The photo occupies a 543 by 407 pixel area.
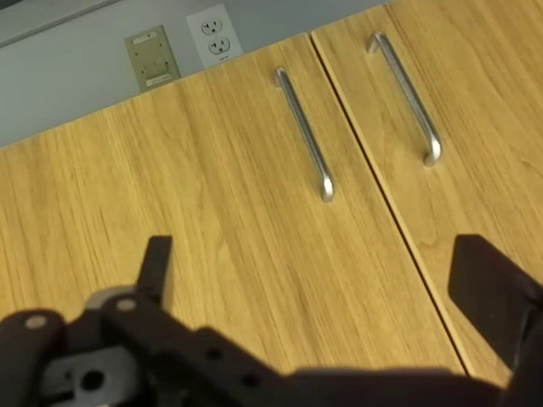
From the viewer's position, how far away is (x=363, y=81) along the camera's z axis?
40.8cm

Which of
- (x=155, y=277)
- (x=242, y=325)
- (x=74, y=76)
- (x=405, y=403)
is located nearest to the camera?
(x=405, y=403)

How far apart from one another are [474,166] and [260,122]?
0.157 metres

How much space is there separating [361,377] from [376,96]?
33.2 centimetres

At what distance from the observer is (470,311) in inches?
6.13

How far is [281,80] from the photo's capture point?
383mm

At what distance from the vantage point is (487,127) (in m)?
0.396

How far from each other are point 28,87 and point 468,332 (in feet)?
2.489

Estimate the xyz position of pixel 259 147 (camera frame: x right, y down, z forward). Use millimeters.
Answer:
(-10, -44, 399)

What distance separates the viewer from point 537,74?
1.329 feet

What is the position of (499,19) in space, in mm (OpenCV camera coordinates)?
(173, -142, 417)

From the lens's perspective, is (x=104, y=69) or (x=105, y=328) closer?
(x=105, y=328)

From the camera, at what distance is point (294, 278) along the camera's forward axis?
0.373 m

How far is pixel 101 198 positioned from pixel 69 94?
0.498m

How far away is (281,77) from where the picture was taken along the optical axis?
384 millimetres

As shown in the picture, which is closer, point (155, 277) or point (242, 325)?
point (155, 277)

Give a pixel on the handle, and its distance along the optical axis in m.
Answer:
(304, 133), 0.370 m

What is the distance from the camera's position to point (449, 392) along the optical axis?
9.6 centimetres
